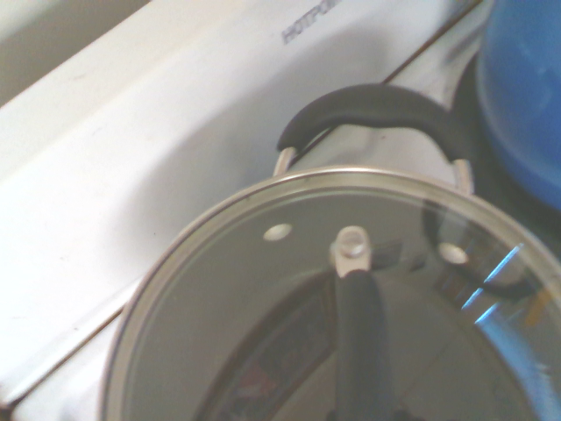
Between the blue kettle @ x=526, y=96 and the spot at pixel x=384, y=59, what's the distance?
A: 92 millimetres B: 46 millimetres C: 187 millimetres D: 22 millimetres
A
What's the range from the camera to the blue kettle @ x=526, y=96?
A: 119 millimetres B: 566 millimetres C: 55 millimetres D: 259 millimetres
D
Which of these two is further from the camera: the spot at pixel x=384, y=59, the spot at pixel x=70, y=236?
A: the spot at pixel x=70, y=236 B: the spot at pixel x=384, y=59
B
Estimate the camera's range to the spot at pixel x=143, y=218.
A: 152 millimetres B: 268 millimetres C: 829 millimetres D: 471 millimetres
B
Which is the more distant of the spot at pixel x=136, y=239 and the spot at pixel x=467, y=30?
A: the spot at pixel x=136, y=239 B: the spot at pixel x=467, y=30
B
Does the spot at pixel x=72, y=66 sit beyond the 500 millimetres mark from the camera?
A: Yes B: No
B
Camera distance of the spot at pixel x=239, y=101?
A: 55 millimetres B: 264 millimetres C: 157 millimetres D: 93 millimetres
B
